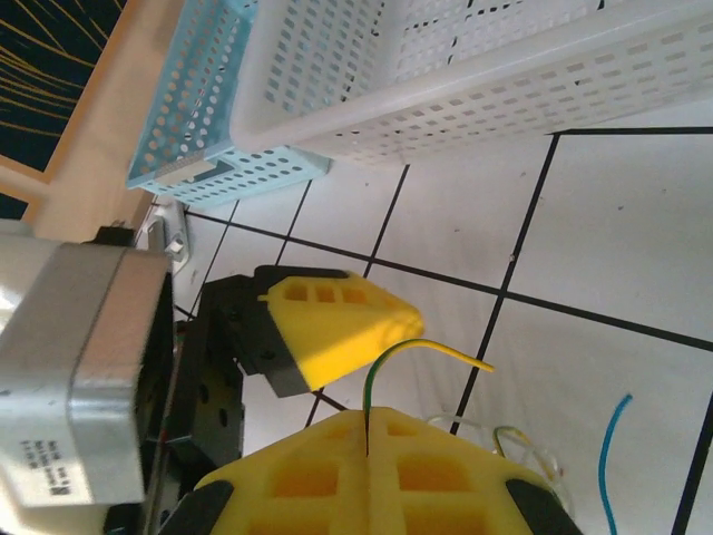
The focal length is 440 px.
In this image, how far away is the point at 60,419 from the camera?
7.7 centimetres

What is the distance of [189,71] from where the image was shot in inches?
19.50

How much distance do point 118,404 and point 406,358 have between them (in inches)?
8.13

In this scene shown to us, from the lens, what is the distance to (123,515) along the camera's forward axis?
114 mm

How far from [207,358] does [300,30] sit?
0.855 feet

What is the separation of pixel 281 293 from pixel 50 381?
102 mm

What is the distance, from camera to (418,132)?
243mm

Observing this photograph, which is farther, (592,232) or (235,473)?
(592,232)

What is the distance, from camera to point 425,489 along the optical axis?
7.1cm

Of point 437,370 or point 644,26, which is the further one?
point 437,370

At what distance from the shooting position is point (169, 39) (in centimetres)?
63.1

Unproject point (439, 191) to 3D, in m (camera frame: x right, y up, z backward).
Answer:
(0.055, 0.054, -0.293)

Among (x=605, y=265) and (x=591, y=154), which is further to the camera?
(x=591, y=154)

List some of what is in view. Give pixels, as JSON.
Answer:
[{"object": "yellow wire", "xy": [450, 352]}]

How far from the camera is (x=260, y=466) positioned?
0.07 m

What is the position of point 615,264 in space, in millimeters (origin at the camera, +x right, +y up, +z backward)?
(126, 4, -212)

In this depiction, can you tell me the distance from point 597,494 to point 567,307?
8.4 centimetres

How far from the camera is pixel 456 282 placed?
0.26 m
